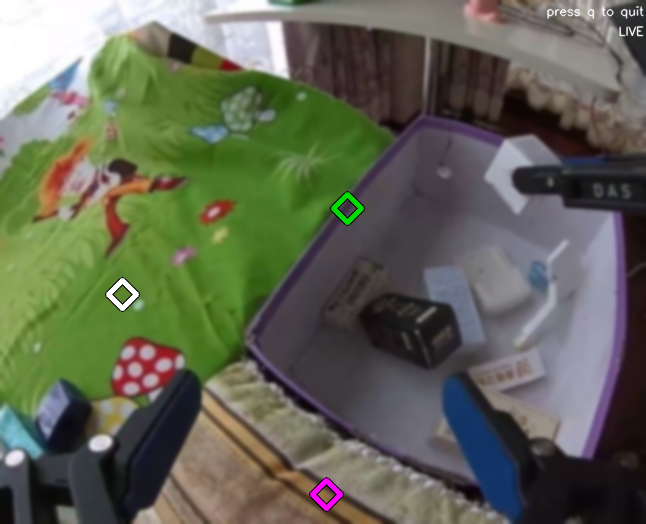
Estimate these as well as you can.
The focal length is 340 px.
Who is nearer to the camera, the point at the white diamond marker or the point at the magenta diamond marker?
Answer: the point at the magenta diamond marker
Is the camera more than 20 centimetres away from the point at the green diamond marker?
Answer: yes
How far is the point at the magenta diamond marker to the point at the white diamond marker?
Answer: 22.8 centimetres
